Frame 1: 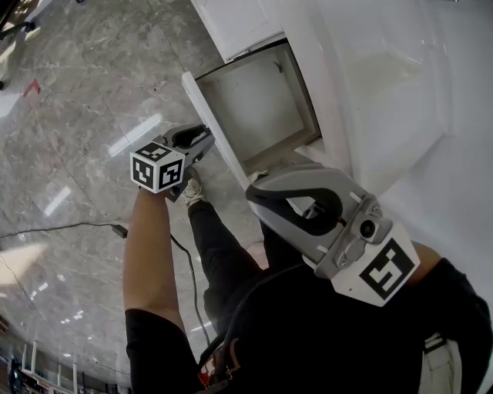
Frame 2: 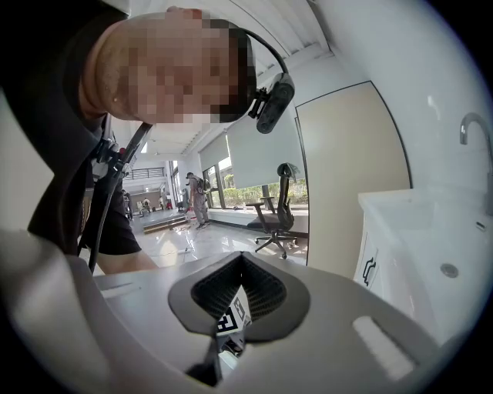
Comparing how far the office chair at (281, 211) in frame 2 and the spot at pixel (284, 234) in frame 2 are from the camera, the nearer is the office chair at (281, 211) in frame 2.
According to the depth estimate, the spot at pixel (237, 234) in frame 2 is eight feet from the camera.
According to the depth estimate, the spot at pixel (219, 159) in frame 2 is eleven feet from the camera.
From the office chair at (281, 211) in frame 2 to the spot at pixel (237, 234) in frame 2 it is five feet.
